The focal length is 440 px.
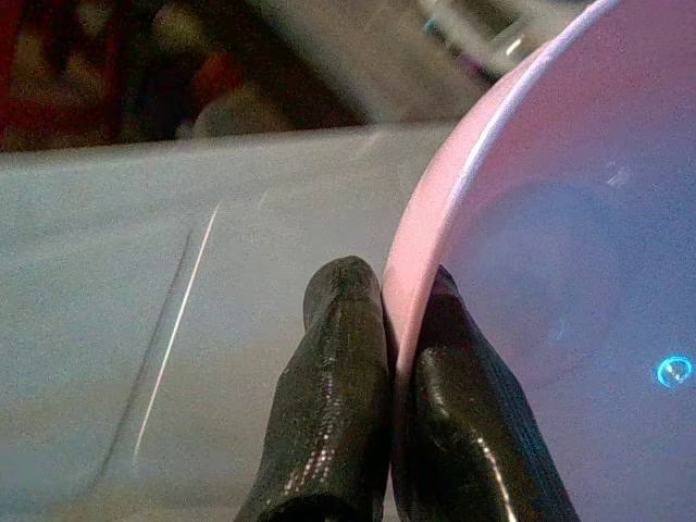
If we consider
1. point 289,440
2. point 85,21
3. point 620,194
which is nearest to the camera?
point 289,440

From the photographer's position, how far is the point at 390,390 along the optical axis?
65 millimetres

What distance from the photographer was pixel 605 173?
123 mm

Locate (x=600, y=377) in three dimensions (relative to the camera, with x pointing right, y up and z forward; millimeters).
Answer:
(82, -40, 143)

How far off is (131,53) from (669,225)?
1.011m

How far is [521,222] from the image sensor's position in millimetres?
123

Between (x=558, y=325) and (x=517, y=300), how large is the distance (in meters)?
0.018

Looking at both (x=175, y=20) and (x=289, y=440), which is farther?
(x=175, y=20)

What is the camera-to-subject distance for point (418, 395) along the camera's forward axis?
2.43 inches

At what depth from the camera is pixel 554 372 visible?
14.0 centimetres

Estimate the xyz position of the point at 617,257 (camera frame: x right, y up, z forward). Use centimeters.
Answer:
(8.3, -0.1, 13.5)

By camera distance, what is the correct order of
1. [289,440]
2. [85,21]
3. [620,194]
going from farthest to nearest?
[85,21]
[620,194]
[289,440]

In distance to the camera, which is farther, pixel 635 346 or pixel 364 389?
pixel 635 346

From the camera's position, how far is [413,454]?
6.3 cm

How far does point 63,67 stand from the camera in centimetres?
86.2

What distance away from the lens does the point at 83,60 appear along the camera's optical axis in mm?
891

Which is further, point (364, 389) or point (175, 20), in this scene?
point (175, 20)

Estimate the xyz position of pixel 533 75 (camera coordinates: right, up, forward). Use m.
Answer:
(0.027, 0.026, 0.063)

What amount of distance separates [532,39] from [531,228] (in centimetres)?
57.6

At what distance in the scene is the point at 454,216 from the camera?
65mm

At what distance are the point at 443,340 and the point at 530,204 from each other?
0.240 ft

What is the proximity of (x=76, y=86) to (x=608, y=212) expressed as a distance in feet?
3.413
